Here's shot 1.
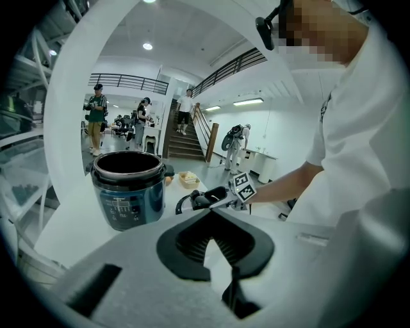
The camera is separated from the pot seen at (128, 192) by 0.6 feet.
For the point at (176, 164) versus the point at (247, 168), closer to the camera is the point at (176, 164).
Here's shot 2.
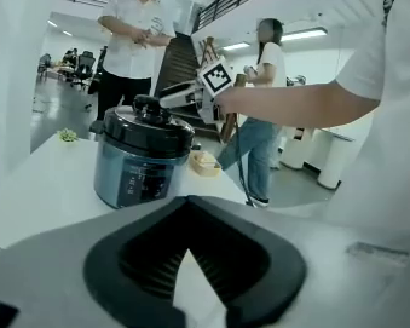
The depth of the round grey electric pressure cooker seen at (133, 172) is 1.2 feet.
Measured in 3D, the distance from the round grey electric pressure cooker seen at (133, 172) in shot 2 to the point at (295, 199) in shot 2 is 6.8 feet.
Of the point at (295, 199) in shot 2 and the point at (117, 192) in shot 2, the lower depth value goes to the point at (117, 192) in shot 2.
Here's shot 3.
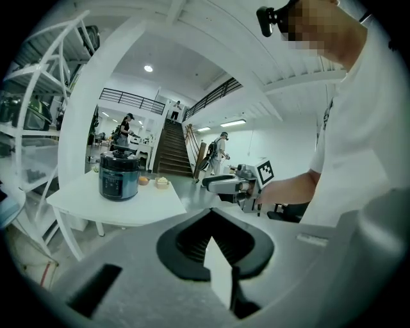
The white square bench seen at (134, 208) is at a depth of 1.4 feet.
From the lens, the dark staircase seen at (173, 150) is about 12.7 feet away.
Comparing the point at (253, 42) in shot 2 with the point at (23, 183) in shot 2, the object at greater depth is the point at (253, 42) in shot 2.
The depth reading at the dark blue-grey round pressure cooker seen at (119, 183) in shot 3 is 1.3 feet.
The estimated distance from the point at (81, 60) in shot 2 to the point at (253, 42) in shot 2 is 16.5 feet.
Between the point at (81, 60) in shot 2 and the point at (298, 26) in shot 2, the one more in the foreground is the point at (298, 26) in shot 2.
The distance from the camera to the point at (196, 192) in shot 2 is 2.3 feet.
